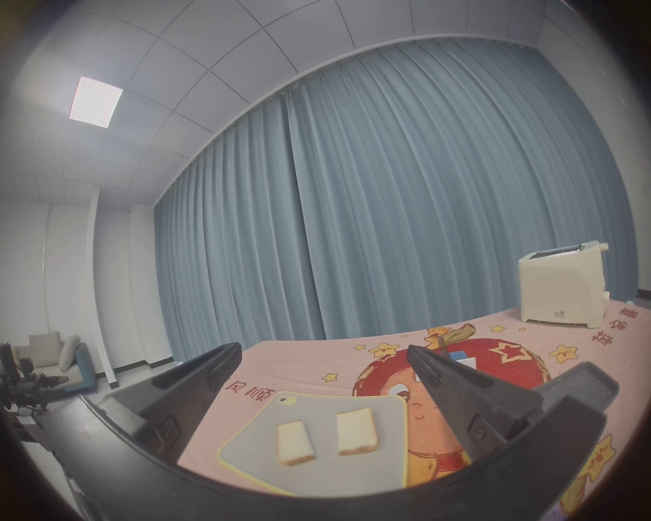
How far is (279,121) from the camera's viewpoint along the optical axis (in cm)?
130.0

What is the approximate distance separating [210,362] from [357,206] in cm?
109.3

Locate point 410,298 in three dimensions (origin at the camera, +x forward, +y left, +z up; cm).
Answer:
(93.1, -48.4, -21.9)

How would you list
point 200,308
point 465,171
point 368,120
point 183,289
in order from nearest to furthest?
point 465,171 < point 368,120 < point 200,308 < point 183,289

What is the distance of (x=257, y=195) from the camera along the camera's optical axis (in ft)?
4.52

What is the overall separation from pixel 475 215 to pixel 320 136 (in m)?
1.16

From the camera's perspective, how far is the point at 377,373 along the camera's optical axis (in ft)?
1.09

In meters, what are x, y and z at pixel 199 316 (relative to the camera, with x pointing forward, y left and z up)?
(1.736, 1.469, -0.660)

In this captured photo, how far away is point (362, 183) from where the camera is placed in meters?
1.03

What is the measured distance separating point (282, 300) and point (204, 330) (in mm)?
1251

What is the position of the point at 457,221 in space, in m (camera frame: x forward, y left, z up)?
(0.834, -0.748, 0.219)

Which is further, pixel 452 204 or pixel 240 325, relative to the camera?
pixel 240 325

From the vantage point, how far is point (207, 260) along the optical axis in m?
1.65

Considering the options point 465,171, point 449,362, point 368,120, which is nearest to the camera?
point 449,362

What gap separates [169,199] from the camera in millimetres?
2171

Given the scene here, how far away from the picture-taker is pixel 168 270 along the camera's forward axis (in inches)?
82.88

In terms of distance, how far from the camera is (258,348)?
64.0 centimetres

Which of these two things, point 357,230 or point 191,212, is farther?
point 191,212

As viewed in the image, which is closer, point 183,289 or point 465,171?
point 465,171

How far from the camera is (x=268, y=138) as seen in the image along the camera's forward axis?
1.35m

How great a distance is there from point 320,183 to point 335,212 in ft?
0.83

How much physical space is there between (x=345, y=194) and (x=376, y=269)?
51.9cm

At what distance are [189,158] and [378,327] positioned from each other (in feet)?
9.93
